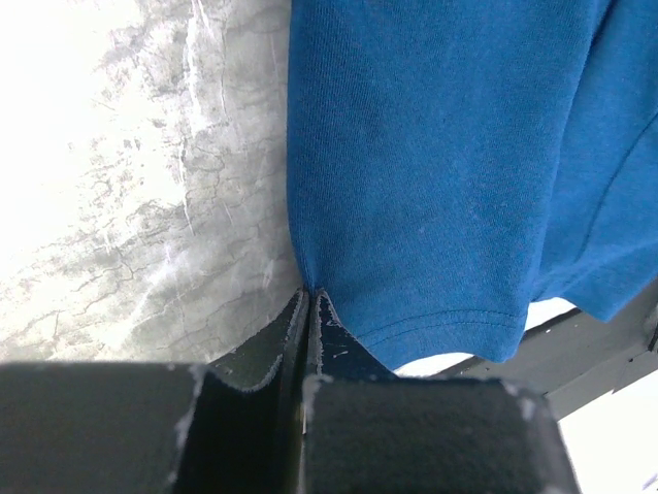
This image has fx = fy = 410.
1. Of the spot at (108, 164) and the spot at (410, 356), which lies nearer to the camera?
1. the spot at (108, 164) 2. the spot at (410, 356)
1
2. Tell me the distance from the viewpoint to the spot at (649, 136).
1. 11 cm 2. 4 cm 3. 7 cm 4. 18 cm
4
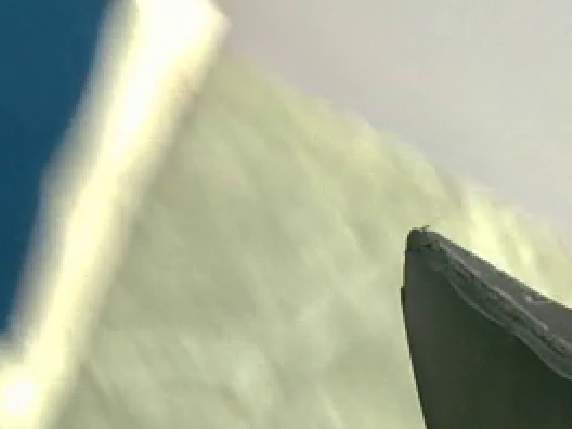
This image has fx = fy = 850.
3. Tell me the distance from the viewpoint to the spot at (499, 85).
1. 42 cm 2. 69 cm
1
